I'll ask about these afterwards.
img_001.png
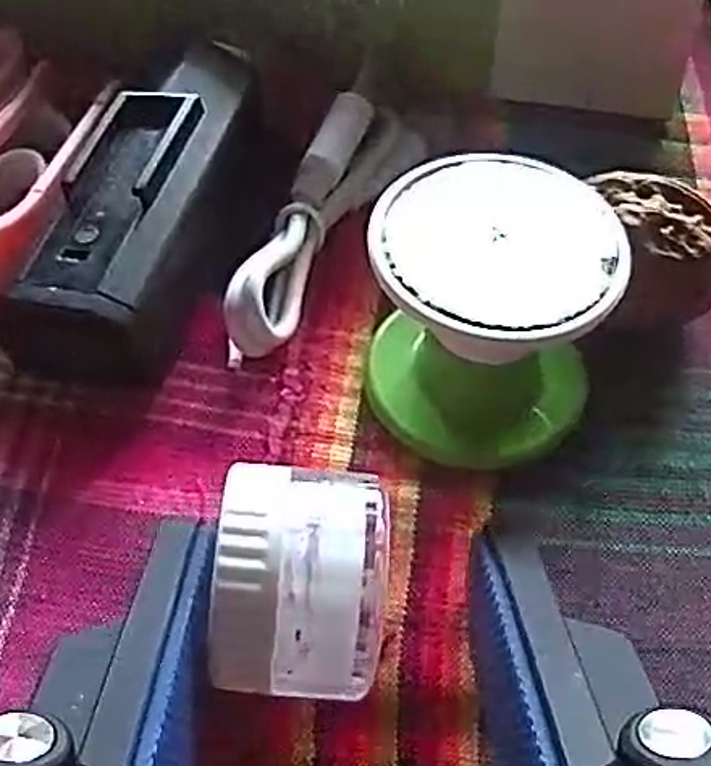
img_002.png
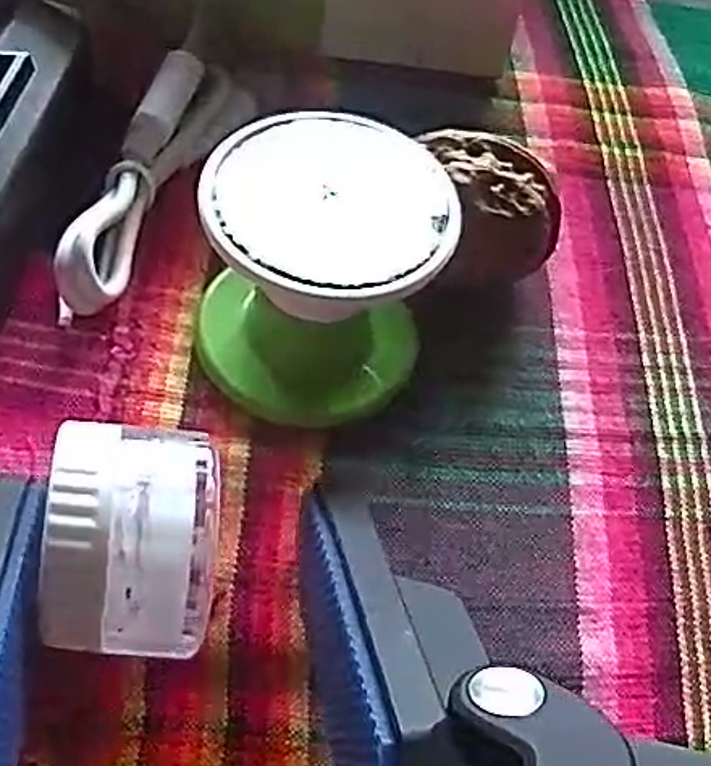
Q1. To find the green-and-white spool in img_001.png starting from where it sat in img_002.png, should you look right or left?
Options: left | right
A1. right

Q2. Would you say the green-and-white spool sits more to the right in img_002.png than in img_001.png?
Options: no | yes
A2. no

